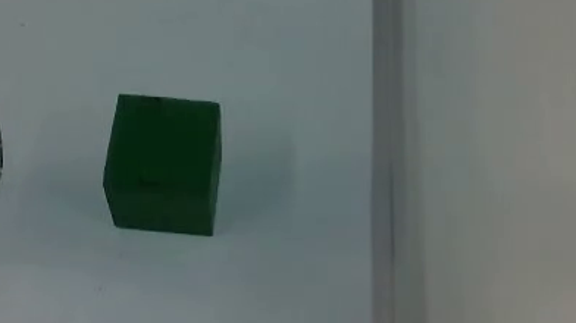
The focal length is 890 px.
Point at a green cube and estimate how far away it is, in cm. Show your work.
Location: (162, 162)
Edge pixels: (157, 229), (169, 99)
Size in the image = sqrt((169 - 157)^2 + (229 - 99)^2) = 131 px
Actual size: about 6.5 cm
Distance from the camera = focal length * actual size / size in the image = 890 * 6.5 / 131 = 44.2 cm
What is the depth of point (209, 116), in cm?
41.7
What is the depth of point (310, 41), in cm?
50.0
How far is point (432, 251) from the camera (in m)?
0.437
